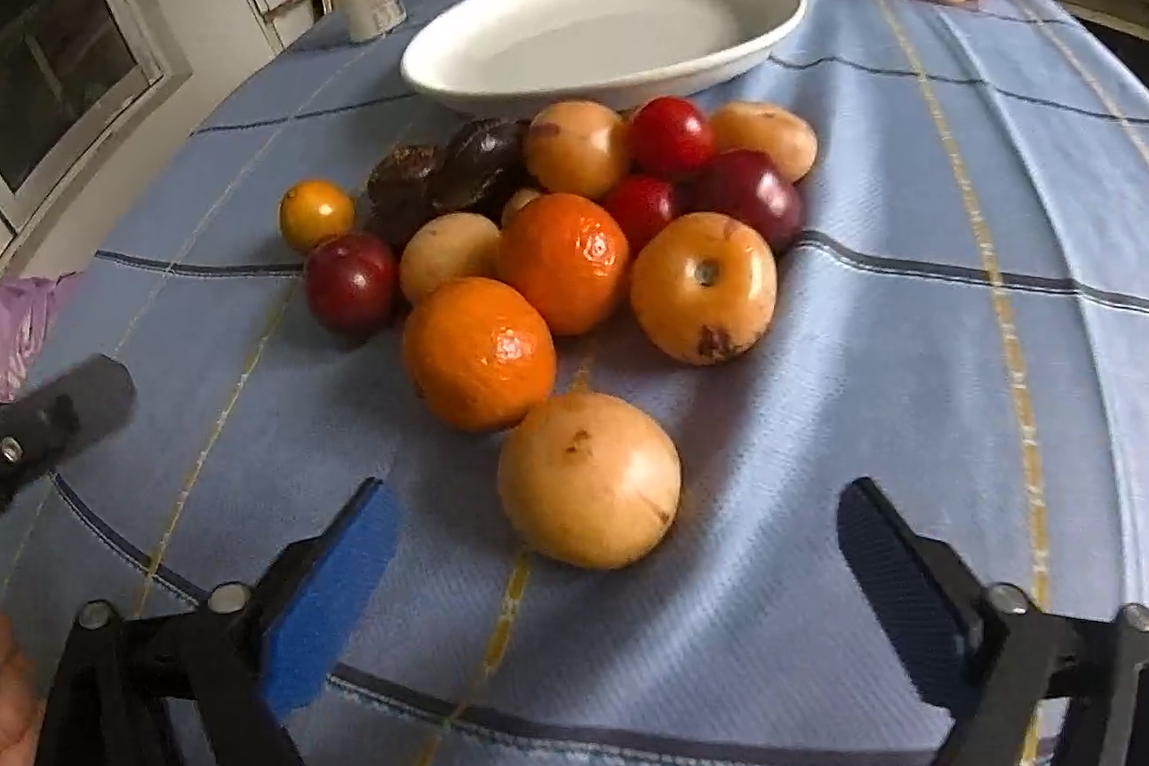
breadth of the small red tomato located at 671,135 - 3.1 centimeters.
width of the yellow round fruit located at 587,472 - 4.6 centimeters.
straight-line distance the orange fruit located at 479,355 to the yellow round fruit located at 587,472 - 4.4 centimeters.
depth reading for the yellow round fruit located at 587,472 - 12.2 centimeters.
